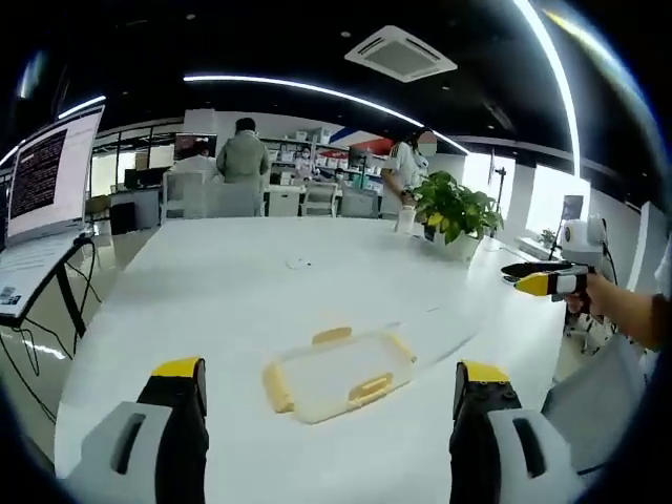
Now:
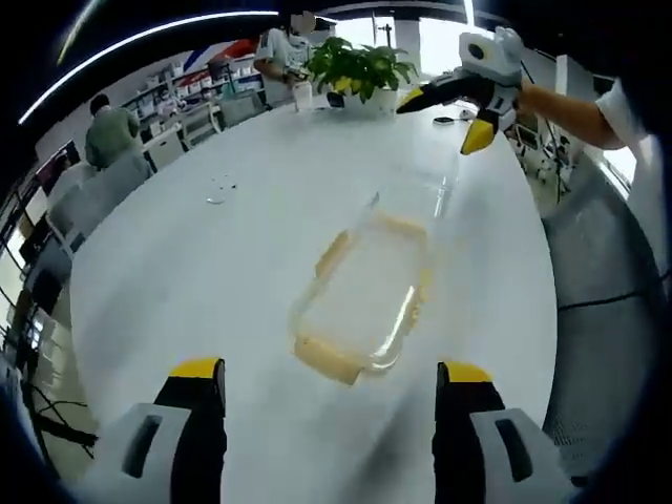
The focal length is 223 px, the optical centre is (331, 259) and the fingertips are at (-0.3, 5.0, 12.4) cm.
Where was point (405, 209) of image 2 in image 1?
[414, 341]
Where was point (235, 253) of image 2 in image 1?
[277, 303]
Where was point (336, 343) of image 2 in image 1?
[289, 387]
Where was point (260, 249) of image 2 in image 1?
[294, 311]
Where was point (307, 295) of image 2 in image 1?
[297, 352]
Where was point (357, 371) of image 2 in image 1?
[287, 406]
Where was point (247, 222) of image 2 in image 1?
[299, 291]
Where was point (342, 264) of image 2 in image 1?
[337, 349]
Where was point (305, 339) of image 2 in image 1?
[273, 370]
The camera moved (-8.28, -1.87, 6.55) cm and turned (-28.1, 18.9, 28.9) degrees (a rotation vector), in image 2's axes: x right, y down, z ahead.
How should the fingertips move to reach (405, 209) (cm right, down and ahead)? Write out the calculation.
In image 1: (414, 341)
Lens distortion: too large to triangulate
Depth ≈ 30.7 cm
Right of the camera ≈ 10.8 cm
Down from the camera ≈ -7.4 cm
From the fingertips = (right, down, depth) − fingertips = (10.8, -7.4, 30.7) − (-0.3, 5.0, 12.4) = (11.1, -12.4, 18.3) cm
Would the fingertips close on that exact spot? no
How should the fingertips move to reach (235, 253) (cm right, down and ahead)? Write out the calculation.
In image 1: (277, 303)
Lens distortion: too large to triangulate
Depth ≈ 28.3 cm
Right of the camera ≈ -13.1 cm
Down from the camera ≈ -0.9 cm
From the fingertips = (right, down, depth) − fingertips = (-13.1, -0.9, 28.3) − (-0.3, 5.0, 12.4) = (-12.8, -5.9, 15.9) cm
Would the fingertips close on that exact spot? no
